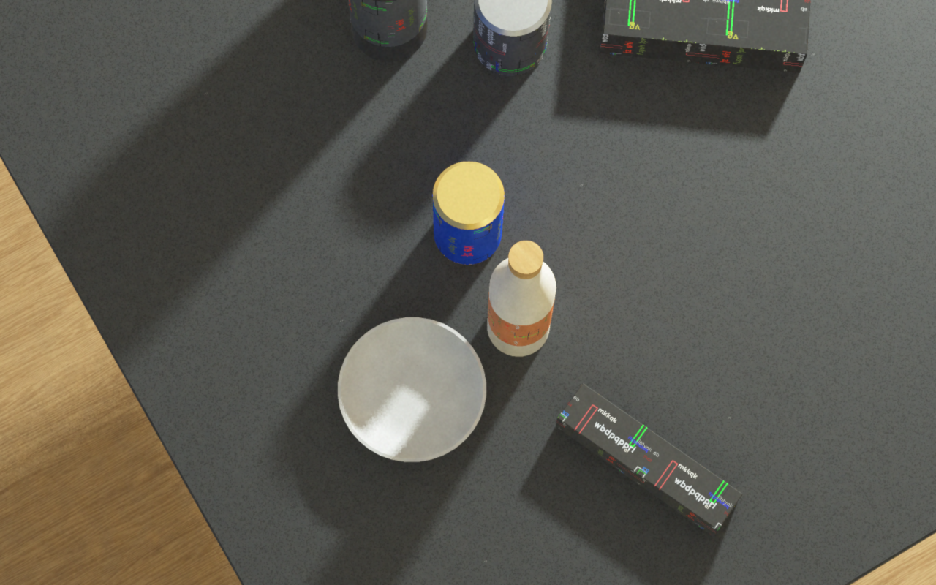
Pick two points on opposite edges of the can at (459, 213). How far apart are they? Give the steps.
Real size ≈ 6.4 cm
Opposite edges: (433, 213), (502, 213)
Size in pixels = 502 - 433 = 69 px
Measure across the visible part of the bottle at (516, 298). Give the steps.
Real size ≈ 5.8 cm
Opposite edges: (488, 296), (553, 301)
Size in pixels = √((553 - 488)² + (301 - 296)²) = 65 px
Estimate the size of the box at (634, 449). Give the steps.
Real size ≈ 18.0 cm
Opposite edges: (568, 403), (727, 515)
Size in pixels = √((727 - 568)² + (515 - 403)²) = 194 px
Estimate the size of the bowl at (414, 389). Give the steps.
Real size ≈ 13.9 cm
Opposite edges: (338, 389), (485, 389)
Size in pixels = 485 - 338 = 147 px
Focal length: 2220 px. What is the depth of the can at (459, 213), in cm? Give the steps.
Depth = focal length × real size / size in pixels = 2220 × 6.4 / 69 = 205.9 cm
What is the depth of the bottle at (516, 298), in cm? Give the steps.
Depth = focal length × real size / size in pixels = 2220 × 5.8 / 65 = 198.1 cm
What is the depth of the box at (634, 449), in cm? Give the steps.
Depth = focal length × real size / size in pixels = 2220 × 18.0 / 194 = 206.0 cm
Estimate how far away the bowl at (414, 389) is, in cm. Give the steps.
Depth = focal length × real size / size in pixels = 2220 × 13.9 / 147 = 209.9 cm
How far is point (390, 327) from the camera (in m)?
2.102
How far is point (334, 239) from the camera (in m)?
2.154
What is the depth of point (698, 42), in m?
2.160
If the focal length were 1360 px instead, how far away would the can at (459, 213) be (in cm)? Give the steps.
Depth = focal length × real size / size in pixels = 1360 × 6.4 / 69 = 126.1 cm
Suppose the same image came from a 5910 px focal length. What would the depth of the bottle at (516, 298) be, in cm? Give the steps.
Depth = focal length × real size / size in pixels = 5910 × 5.8 / 65 = 527.4 cm
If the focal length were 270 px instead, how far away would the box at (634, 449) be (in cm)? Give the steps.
Depth = focal length × real size / size in pixels = 270 × 18.0 / 194 = 25.1 cm
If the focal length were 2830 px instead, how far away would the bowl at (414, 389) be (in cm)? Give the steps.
Depth = focal length × real size / size in pixels = 2830 × 13.9 / 147 = 267.6 cm
